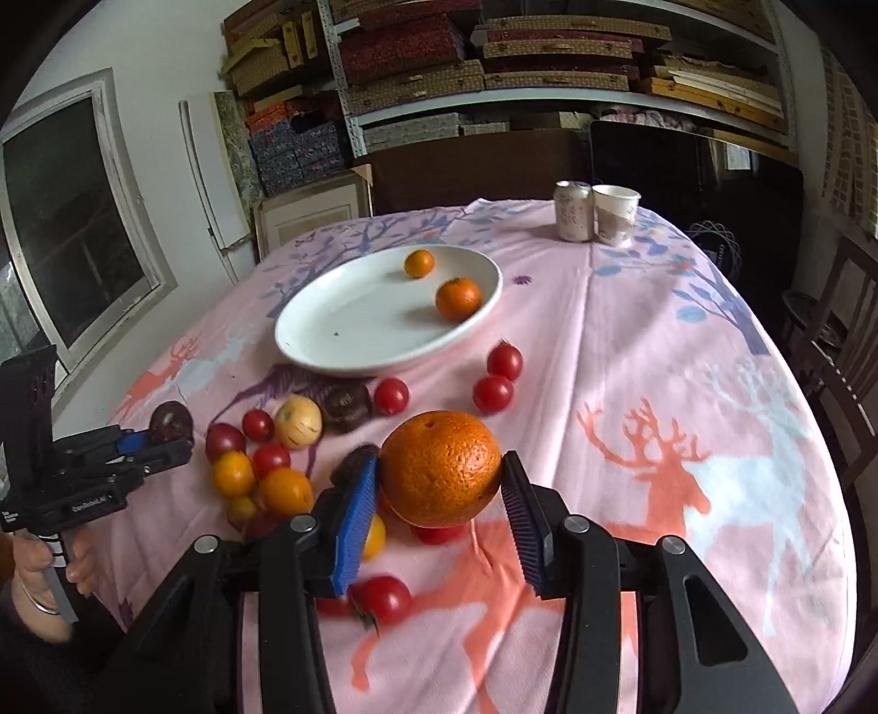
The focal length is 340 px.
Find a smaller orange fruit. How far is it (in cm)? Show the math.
Pixel: (459, 298)
Opposite edges: (438, 310), (478, 287)
Apparent size = sqrt((478 - 438)^2 + (310 - 287)^2) = 46 px
Physical size: about 4.5 cm
Distance = focal length * physical size / apparent size = 340 * 4.5 / 46 = 33.3 cm
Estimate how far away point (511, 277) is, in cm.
40.9
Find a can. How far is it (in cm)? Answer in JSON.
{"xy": [574, 209], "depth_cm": 43.6}
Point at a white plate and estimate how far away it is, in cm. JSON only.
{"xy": [364, 321], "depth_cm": 37.8}
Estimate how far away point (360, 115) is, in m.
1.046
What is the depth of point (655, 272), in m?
0.354
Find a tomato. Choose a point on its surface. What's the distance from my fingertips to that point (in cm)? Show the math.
Where the fingertips would meet: pixel (444, 468), depth: about 12.9 cm
Tomato: pixel (492, 392), depth: about 24.2 cm
Forward = object depth - fingertip depth = 24.2 - 12.9 = 11.3 cm
Right of the fingertips: about 3.5 cm
Down from the fingertips: about -2.3 cm
Distance = sqrt(forward^2 + right^2 + down^2) = sqrt(11.3^2 + 3.5^2 + (-2.3)^2) = 12.1 cm
